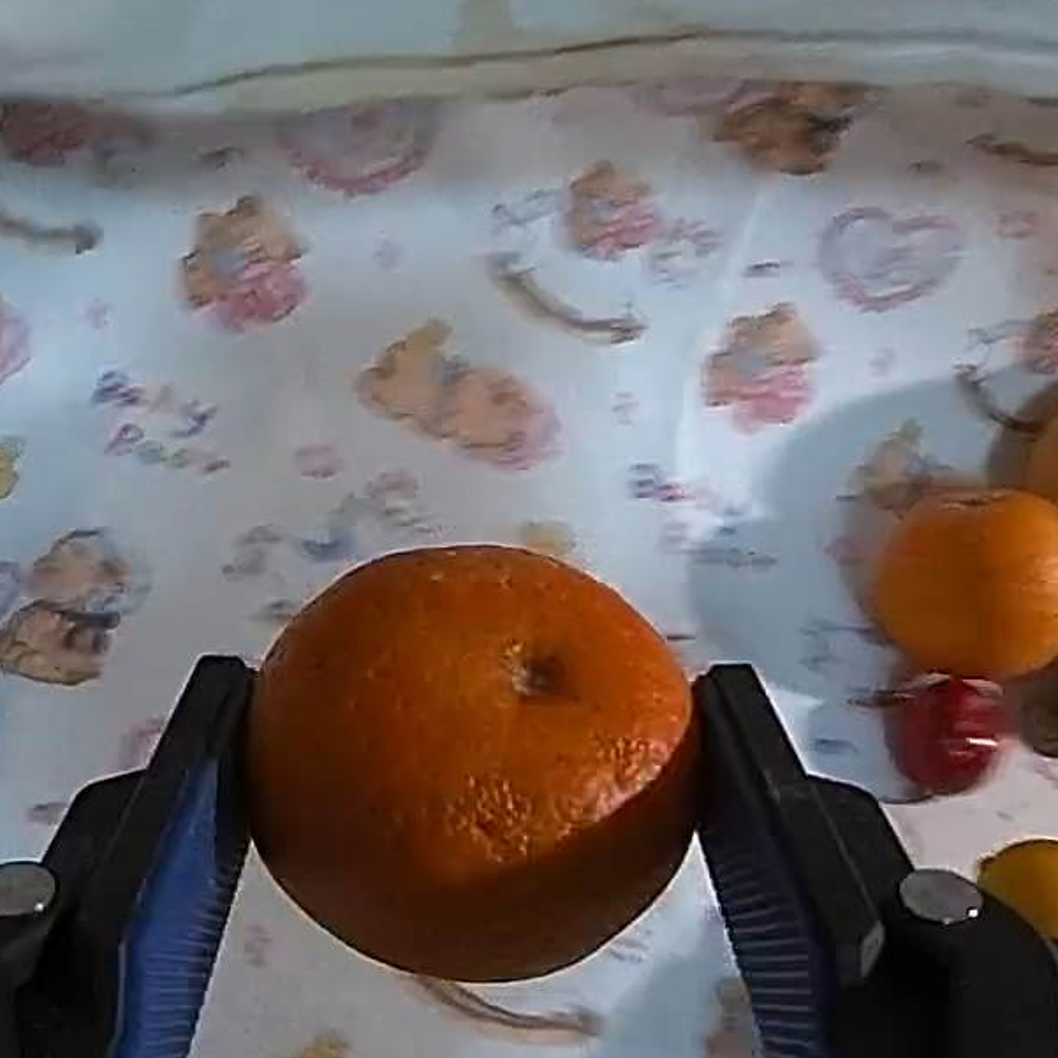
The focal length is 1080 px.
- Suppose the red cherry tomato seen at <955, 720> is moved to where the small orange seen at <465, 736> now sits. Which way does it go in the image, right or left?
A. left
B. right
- A
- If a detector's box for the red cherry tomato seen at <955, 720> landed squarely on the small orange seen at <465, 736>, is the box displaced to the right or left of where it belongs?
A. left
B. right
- A
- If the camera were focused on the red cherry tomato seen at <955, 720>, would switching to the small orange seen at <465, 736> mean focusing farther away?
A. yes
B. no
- B
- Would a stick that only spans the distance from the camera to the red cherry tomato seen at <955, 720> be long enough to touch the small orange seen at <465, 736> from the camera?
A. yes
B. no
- A
